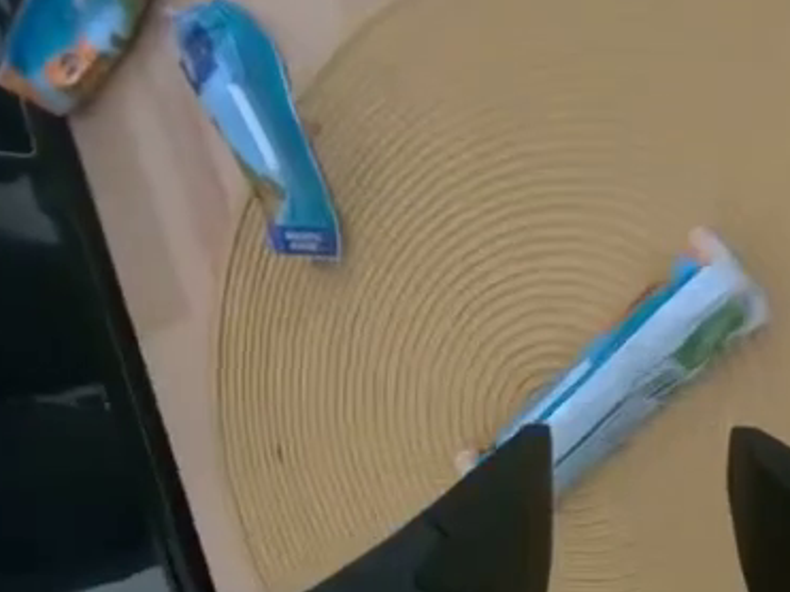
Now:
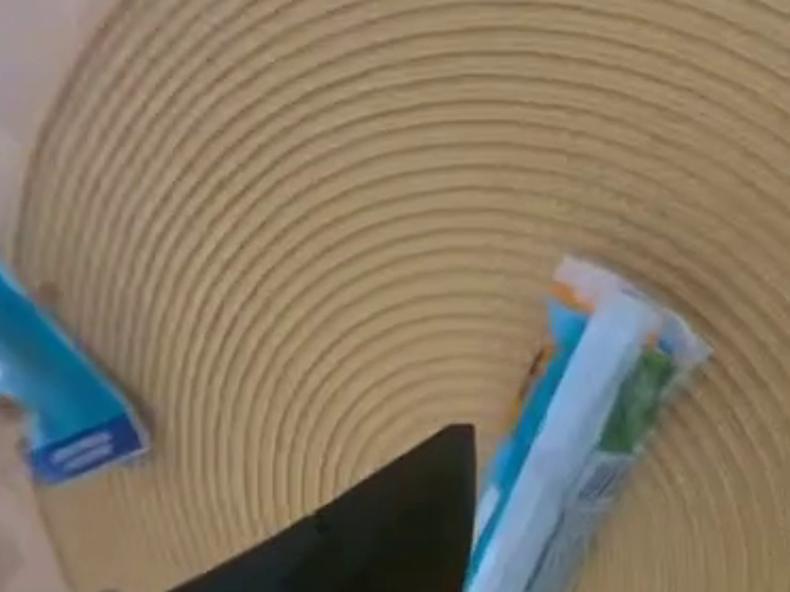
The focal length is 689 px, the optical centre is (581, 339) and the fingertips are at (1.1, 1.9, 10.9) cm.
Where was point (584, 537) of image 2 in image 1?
[638, 417]
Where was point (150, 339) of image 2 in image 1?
[372, 187]
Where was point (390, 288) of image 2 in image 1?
[562, 210]
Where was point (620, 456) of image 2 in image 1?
[685, 369]
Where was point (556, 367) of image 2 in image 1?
[662, 296]
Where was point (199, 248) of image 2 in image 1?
[439, 135]
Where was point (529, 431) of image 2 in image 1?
[626, 332]
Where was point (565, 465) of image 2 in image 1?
[646, 358]
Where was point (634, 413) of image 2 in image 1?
[706, 341]
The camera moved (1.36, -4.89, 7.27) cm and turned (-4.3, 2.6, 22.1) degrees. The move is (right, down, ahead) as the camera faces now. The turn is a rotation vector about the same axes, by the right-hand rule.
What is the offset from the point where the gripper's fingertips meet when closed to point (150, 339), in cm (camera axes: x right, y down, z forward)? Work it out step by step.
In image 1: (372, 187)
Lens distortion: small
With the camera's turn undone = (372, 187) rotated by (4.3, -2.6, -22.1) degrees = (281, 230)
Parallax in x = 281 − 150 = 131 px
Pixels from centre = 281 − 581 = -300 px
Depth = (focal length × move right − pixels from centre × move ahead) / parallax = (689 × 1.36 − (-300) × 7.27) / 131 = (937.04 − (-2181)) / 131 = 3118.04 / 131 = 23.8 cm
Right of the camera ≈ -15.1 cm
Down from the camera ≈ 0.0 cm
Offset = (right, down, depth) − fingertips = (-15.1, 0.0, 23.8) − (1.1, 1.9, 10.9) = (-16.2, -1.9, 12.9) cm
Would closing now pinch that exact spot? no
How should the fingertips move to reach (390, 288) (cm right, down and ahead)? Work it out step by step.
In image 1: (562, 210)
Lens distortion: small
With the camera's turn undone = (562, 210) rotated by (4.3, -2.6, -22.1) degrees = (473, 179)
Parallax in y = 179 − 288 = -109 px
Pixels from centre = 179 − 339 = -160 px
Depth = (focal length × move down − pixels from centre × move ahead) / parallax = (689 × (-4.89) − (-160) × 7.27) / (-109) = (-3369.21 − (-1163.2)) / (-109) = -2206.01 / (-109) = 20.2 cm
Right of the camera = (x − centre x) × depth / focal length = (390 − 581) × 20.2 / 689 = -5.6 cm
Down from the camera = (y − centre y) × depth / focal length = (288 − 339) × 20.2 / 689 = -1.5 cm
Offset = (right, down, depth) − fingertips = (-5.6, -1.5, 20.2) − (1.1, 1.9, 10.9) = (-6.7, -3.4, 9.3) cm
Would closing now pinch that exact spot? no
